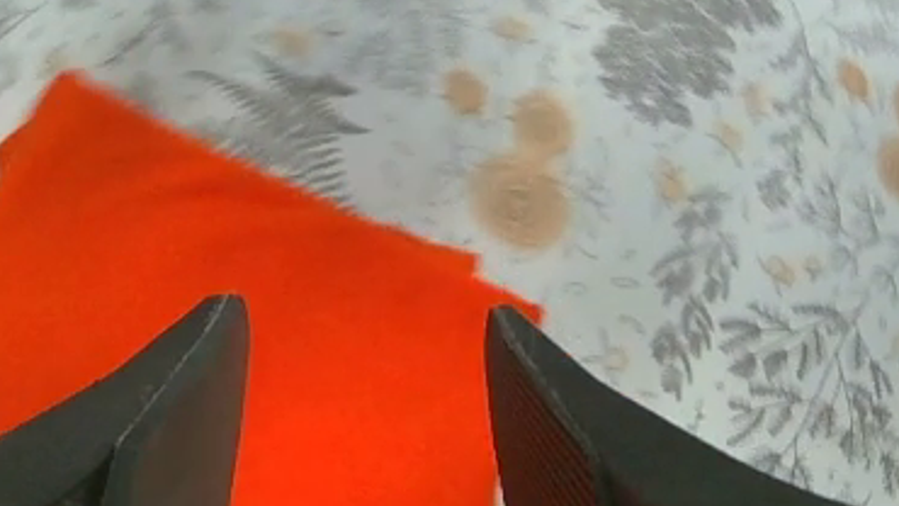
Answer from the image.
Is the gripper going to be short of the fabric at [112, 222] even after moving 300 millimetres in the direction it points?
no

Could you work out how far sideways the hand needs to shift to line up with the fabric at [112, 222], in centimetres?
left by 9.0 centimetres

